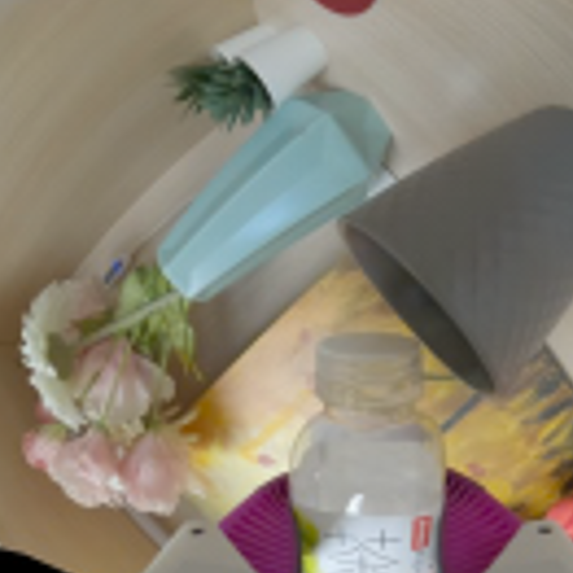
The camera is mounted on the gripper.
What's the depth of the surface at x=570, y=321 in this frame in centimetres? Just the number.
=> 22.3
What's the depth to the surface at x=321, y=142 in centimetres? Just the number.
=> 25.3
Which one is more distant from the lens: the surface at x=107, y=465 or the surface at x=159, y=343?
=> surface at x=159, y=343
